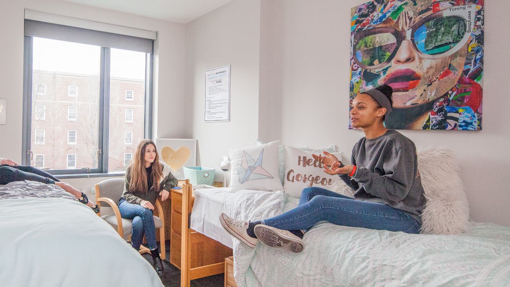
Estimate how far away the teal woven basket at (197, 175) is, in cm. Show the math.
Edges: (183, 175), (214, 176)
Actual size ≈ 31.9 cm
Size in the image = √((214 - 183)² + (176 - 175)²) = 31 px
Focal length ≈ 370 px
Depth = focal length × actual size / size in the image = 370 × 31.9 / 31 = 380.7 cm
